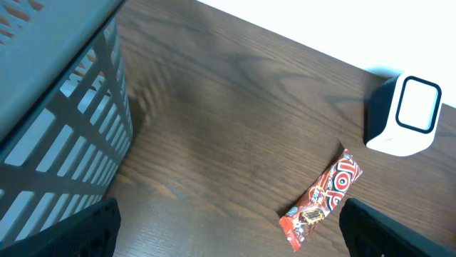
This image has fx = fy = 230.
- how wide the orange-edged packet is? Measure in cm. Leave out the unit.
= 4.3
